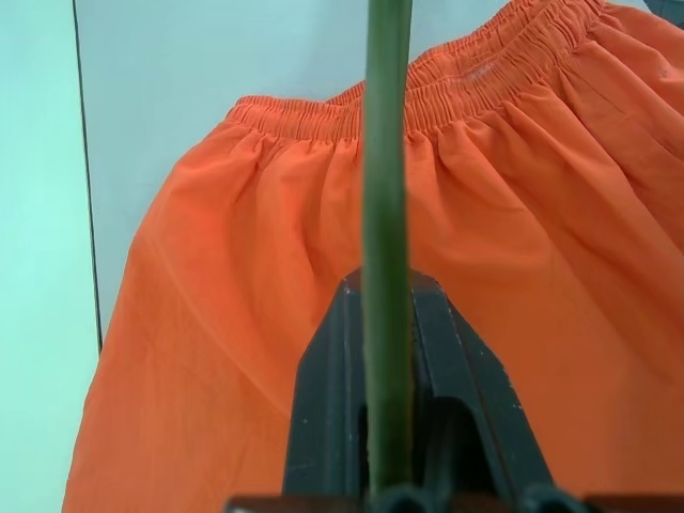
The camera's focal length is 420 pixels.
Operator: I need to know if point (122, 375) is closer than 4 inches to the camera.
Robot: no
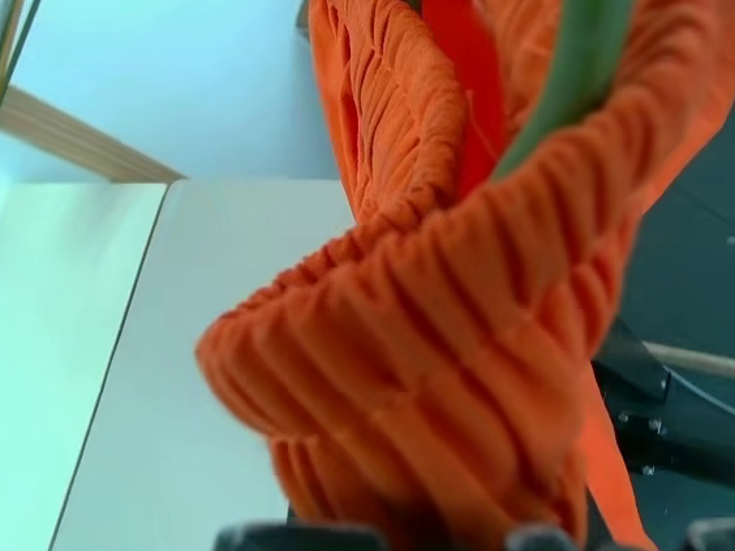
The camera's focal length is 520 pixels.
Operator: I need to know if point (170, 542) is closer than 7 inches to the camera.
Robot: no
